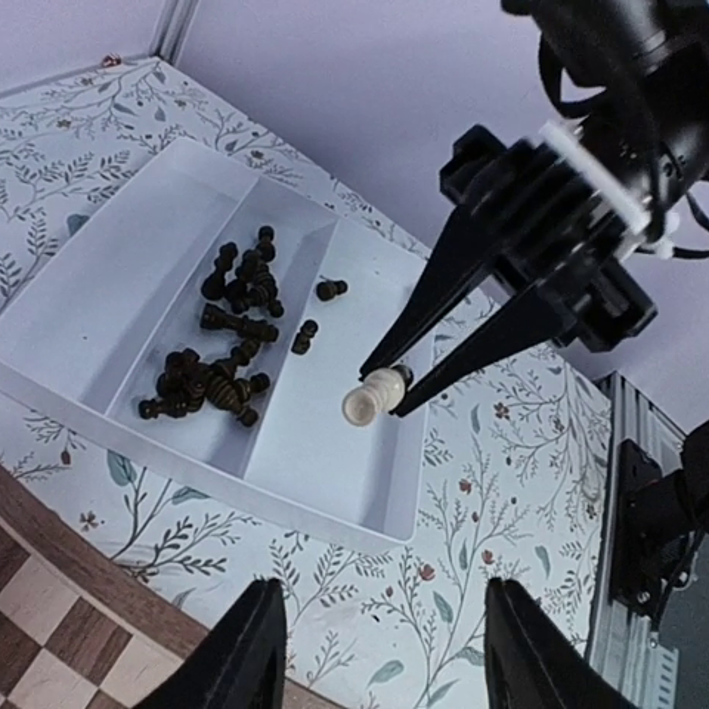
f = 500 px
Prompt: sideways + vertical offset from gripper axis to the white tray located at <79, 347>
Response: Move the gripper 187 millimetres left and 29 millimetres down.

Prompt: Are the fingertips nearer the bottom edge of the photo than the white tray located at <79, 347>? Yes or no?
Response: Yes.

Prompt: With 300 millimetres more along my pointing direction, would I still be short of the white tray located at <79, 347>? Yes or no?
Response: No

